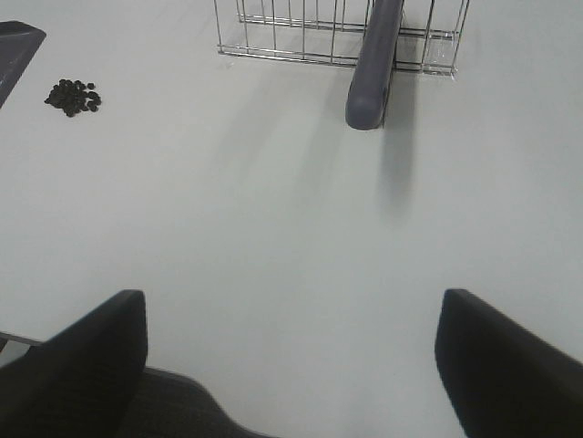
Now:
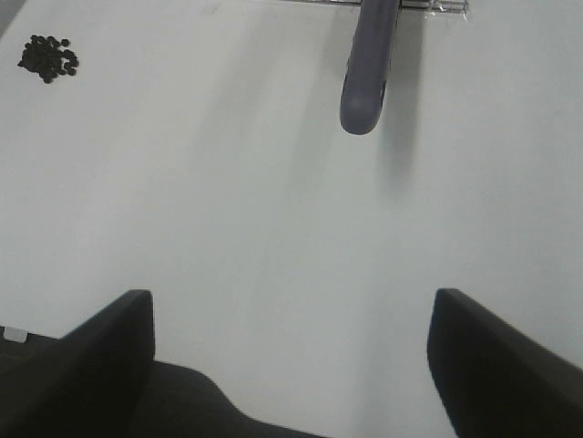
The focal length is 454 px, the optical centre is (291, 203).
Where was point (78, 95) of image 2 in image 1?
[97, 127]
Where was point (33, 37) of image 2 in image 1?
[61, 81]
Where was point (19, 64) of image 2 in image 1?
[46, 101]
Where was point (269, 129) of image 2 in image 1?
[274, 159]
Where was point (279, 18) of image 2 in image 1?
[286, 75]
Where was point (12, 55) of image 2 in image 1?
[40, 94]
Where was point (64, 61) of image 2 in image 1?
[87, 100]
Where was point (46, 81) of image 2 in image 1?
[68, 115]
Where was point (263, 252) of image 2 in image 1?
[265, 264]
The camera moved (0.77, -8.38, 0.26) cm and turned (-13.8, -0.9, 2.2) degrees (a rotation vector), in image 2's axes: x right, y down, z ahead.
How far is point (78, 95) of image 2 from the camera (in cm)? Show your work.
In image 1: (97, 127)
Lens distortion: small
Corrected for the turn = (97, 127) rotated by (13.8, 0.9, -2.2) degrees = (87, 17)
Parallax in y = 17 - 95 = -78 px
Pixels from centre = 17 - 203 = -186 px
Depth = (focal length * move down - pixels from centre * move ahead) / parallax = (454 * (-8.38) - (-186) * 0.26) / (-78) = (-3804.52 - (-48.36)) / (-78) = -3756.16 / (-78) = 48.2 cm
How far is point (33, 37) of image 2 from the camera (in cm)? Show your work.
In image 1: (61, 81)
Lens distortion: small
Corrected for the turn = (61, 81) rotated by (13.8, 0.9, -2.2) degrees = (41, -35)
Parallax in y = -35 - 37 = -72 px
Pixels from centre = -35 - 203 = -238 px
Depth = (focal length * move down - pixels from centre * move ahead) / parallax = (454 * (-8.38) - (-238) * 0.26) / (-72) = (-3804.52 - (-61.88)) / (-72) = -3742.64 / (-72) = 52.0 cm
